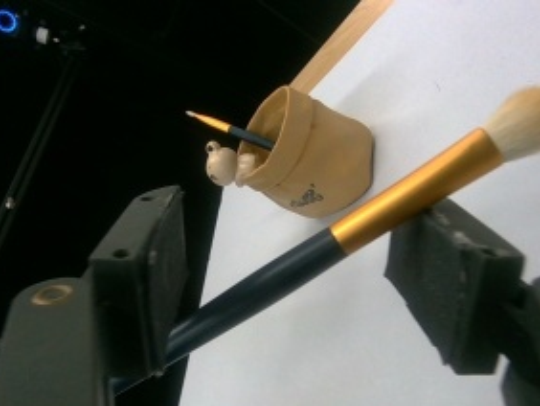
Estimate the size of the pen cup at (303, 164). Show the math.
True span ≈ 7.7 cm
Edge pixels: (282, 206), (332, 109)
Apparent span = √((332 - 282)² + (206 - 109)²) = 109 px
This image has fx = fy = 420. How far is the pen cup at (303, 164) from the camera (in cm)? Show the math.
Distance from the camera = focal length · true span / apparent span = 420 · 7.7 / 109 = 29.7 cm
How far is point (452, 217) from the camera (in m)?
0.085
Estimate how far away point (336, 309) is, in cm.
27.9
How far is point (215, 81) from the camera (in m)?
1.371
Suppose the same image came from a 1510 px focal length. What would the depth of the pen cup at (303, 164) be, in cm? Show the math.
Distance from the camera = focal length · true span / apparent span = 1510 · 7.7 / 109 = 106.7 cm
